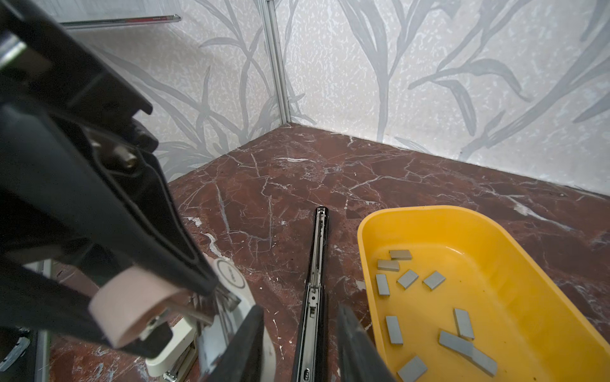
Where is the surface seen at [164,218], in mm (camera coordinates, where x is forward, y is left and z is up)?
(103, 63, -11)

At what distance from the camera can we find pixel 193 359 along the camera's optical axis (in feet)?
0.805

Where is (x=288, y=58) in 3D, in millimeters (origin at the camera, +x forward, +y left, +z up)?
(733, 32, 427)

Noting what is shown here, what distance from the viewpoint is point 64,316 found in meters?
0.069

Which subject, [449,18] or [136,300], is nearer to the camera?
[136,300]

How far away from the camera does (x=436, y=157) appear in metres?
0.495

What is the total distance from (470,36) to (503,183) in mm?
263

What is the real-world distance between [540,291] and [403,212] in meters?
0.139

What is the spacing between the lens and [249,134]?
792mm

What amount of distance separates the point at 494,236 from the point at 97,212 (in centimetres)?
35.0

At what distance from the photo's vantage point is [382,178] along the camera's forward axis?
1.522ft

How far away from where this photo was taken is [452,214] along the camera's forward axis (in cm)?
28.3

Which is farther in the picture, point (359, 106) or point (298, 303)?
point (359, 106)

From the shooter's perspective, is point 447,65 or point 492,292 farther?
point 447,65

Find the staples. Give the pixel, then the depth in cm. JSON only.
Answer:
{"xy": [405, 279], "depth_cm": 27.8}

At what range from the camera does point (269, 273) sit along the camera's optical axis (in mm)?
325

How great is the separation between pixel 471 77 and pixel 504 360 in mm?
450

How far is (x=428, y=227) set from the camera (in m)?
0.300

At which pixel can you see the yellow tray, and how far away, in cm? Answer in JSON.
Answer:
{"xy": [495, 225], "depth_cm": 25.2}
